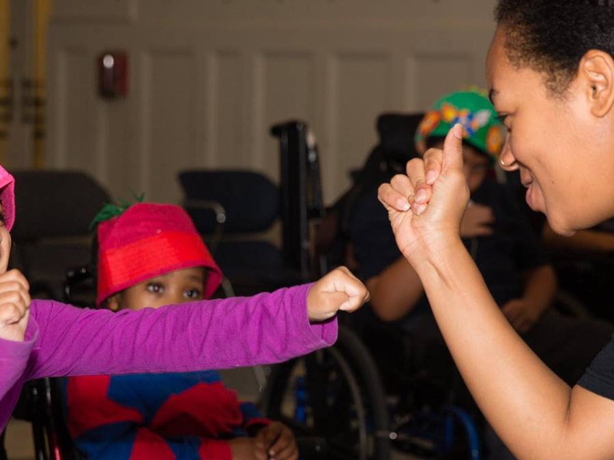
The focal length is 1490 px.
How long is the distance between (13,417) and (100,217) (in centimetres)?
41

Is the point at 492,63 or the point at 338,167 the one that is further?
the point at 338,167

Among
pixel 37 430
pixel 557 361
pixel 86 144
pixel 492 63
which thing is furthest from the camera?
pixel 86 144

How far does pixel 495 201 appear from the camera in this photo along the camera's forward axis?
13.5 feet

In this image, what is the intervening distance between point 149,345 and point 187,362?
0.16ft

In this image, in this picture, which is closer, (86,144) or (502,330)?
(502,330)

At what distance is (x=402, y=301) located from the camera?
3.76m

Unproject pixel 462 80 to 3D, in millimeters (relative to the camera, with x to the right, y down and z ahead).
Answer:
(726, -702, 7086)

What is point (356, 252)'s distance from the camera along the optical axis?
4.06m

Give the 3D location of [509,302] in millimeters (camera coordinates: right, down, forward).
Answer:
(546, 196, 4033)

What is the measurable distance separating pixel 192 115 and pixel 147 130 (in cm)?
34

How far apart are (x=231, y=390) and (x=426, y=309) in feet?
4.48

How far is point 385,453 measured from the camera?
3.54 metres

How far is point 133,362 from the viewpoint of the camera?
1665mm

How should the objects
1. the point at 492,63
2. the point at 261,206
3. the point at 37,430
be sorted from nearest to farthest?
the point at 492,63 → the point at 37,430 → the point at 261,206

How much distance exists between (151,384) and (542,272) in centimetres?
177

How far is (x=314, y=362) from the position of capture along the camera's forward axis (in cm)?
390

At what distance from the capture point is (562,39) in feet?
4.34

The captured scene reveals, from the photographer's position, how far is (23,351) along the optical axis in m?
1.30

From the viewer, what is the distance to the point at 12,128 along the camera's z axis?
9966 millimetres

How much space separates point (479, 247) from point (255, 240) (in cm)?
160

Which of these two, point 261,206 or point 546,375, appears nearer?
point 546,375

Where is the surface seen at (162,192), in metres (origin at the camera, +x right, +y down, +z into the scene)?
(-0.82, -0.21, 8.43)
